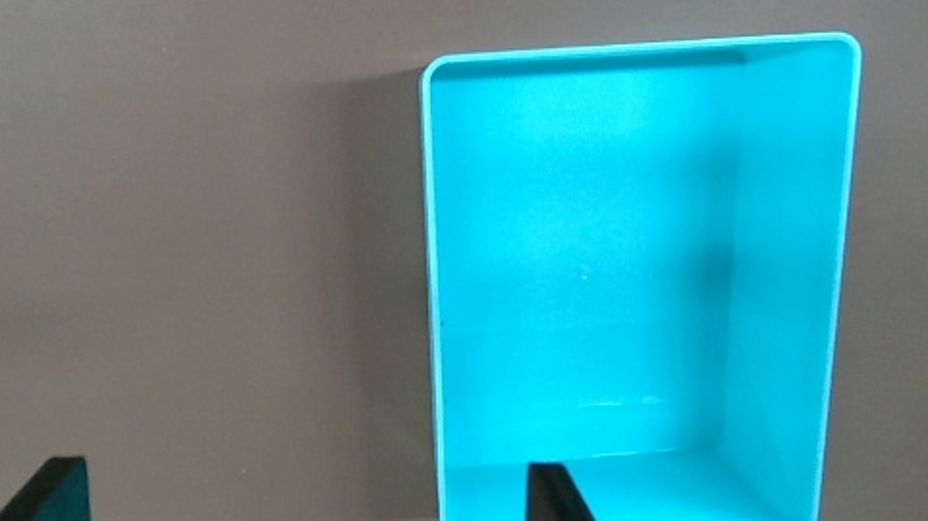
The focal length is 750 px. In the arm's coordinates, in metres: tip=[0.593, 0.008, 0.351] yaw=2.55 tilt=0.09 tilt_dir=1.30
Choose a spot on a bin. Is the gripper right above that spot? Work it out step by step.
Bin: at (824, 321)
Going straight down, the gripper lands at: (327, 193)
Offset right in the picture: about 0.300 m
Offset up in the picture: about -0.070 m
Picture right, in the arm's axes = (cos(yaw), sin(yaw)) = (cos(2.55), sin(2.55)) = (-0.830, 0.558)
Picture up, in the arm's axes = (-sin(yaw), cos(yaw)) = (-0.558, -0.830)
Move = offset right * picture right + offset up * picture up = 0.300 * (-0.830, 0.558) + (-0.070) * (-0.558, -0.830) = (-0.210, 0.226) m
New position = tip + move = (0.593, 0.008) + (-0.210, 0.226) = (0.383, 0.234) m
Distance to move = sqrt((-0.210)^2 + 0.226^2) = 0.309 m
Lined up (within 0.02 m)? 0.309 >= 0.02, so no
